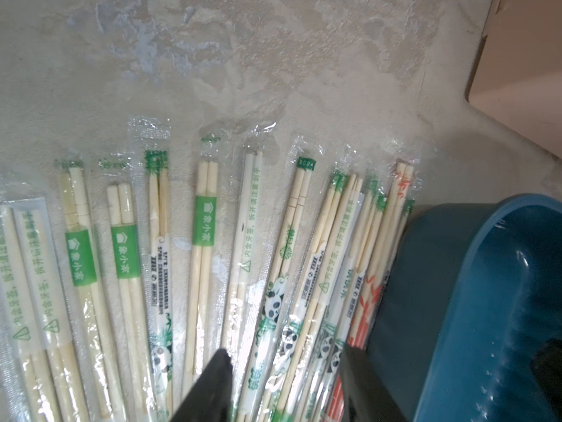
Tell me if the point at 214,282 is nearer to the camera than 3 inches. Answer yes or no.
No

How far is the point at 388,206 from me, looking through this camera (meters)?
0.195 meters

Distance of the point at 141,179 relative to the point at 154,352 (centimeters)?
9.3 centimeters

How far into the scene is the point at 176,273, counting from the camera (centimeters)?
16.9 centimeters

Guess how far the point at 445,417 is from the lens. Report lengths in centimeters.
21.7 centimeters

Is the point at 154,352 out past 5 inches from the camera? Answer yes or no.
Yes

